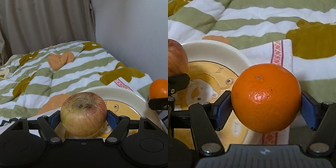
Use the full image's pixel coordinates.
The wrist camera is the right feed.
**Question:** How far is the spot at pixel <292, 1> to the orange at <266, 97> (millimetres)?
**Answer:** around 583 mm

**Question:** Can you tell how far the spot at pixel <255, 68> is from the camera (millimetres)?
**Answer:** around 130 mm

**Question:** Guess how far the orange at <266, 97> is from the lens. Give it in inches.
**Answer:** around 5 in

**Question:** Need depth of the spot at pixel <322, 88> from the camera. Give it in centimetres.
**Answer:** around 36 cm

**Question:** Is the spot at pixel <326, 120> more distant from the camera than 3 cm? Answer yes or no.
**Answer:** yes

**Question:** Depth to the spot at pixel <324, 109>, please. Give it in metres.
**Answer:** around 0.10 m

